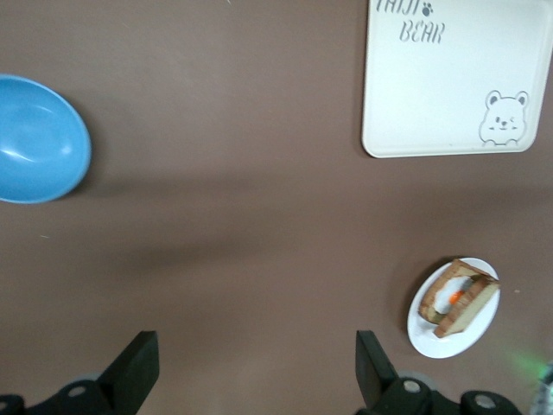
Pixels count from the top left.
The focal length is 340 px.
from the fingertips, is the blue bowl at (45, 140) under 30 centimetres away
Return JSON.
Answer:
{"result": false}
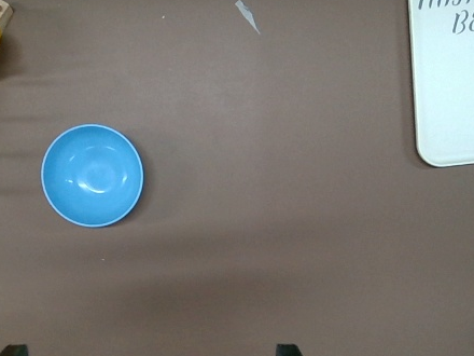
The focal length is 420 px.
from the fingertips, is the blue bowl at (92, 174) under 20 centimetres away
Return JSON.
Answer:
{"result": false}
